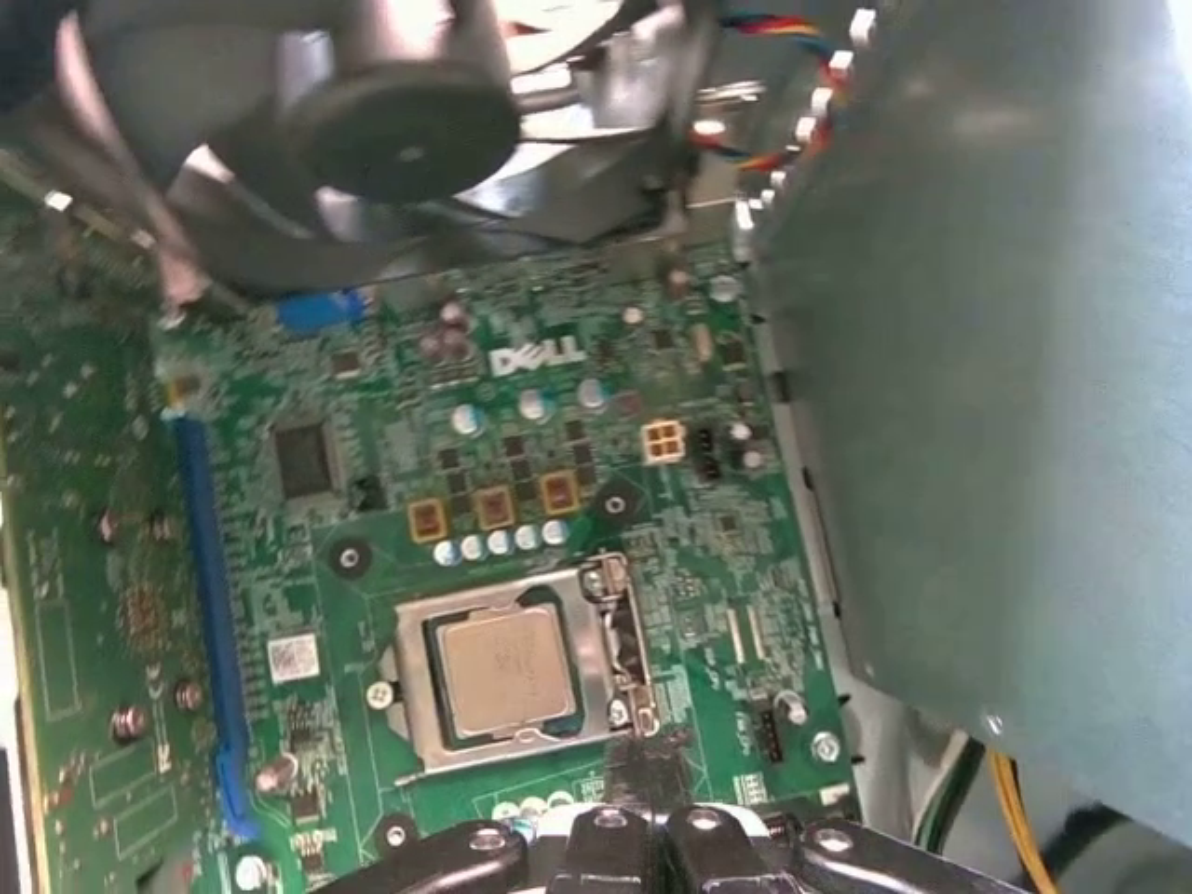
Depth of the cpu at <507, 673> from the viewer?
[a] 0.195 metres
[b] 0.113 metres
a
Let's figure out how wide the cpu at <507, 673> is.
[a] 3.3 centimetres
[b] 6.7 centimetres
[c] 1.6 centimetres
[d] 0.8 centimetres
a
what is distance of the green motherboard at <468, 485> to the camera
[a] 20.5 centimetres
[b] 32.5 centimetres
a
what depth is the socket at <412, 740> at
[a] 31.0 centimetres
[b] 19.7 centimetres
b
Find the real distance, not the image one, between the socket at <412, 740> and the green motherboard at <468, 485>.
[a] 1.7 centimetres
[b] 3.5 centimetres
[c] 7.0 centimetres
c
